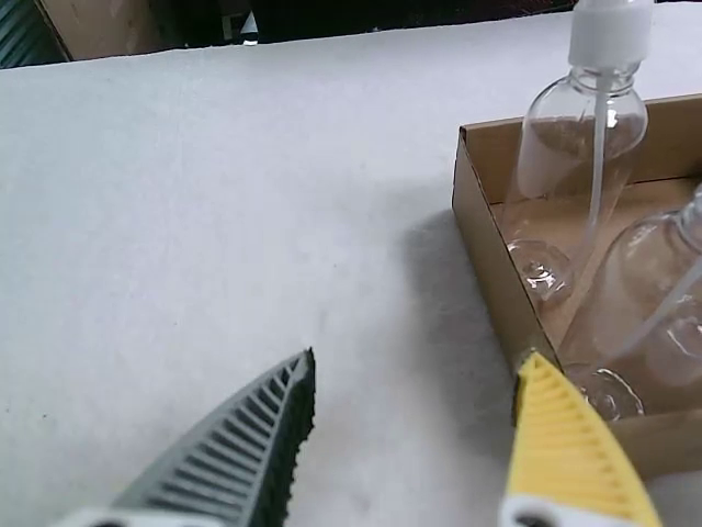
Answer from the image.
- So how far away from us is the box at (483, 220) in this picture (m)?
- 0.241 metres
- Estimate the distance that separates pixel (170, 141) and the box at (483, 220). Use m.
- 0.253 metres
- is pixel (459, 411) closer than 0.3 metres to the camera
True or false?
- True
- Estimate the depth separation of pixel (446, 60) relative to pixel (208, 401). Use m.
- 0.175 metres
- Please tell me the depth of pixel (402, 119) as seen from the camera. Use m.
- 0.367 metres
- checking depth order, pixel (100, 69) or pixel (35, 246) nearer the camera?
- Pixel (35, 246)
- what is distance of pixel (170, 141) to the camera
Use m.
- 0.376 metres
- what's the real distance pixel (100, 69) to pixel (402, 119)
Use m.
- 0.289 metres
